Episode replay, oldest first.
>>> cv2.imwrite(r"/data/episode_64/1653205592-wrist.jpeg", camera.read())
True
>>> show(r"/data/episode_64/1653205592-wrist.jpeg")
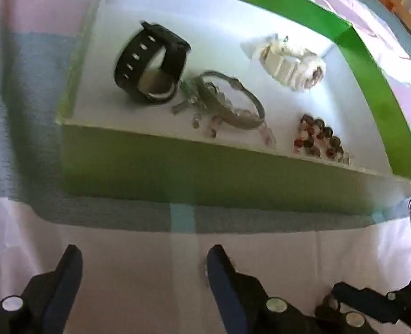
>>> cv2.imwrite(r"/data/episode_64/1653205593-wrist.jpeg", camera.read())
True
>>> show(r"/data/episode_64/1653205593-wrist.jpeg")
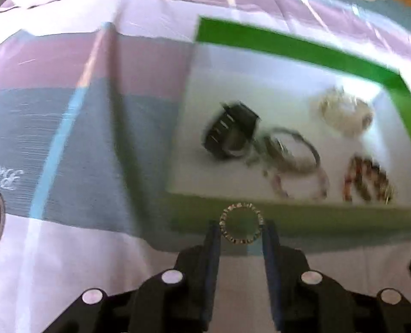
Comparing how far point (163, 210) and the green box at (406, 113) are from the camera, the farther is the green box at (406, 113).
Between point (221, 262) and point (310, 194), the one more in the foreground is point (221, 262).
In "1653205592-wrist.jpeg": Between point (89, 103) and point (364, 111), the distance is 26.7 centimetres.
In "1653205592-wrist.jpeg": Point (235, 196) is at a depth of 16.3 centimetres.
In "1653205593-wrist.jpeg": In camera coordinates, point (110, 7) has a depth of 36.2 centimetres.
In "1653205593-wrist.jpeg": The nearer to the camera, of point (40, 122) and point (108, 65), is point (40, 122).
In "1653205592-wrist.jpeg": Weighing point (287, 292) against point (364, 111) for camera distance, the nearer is point (287, 292).
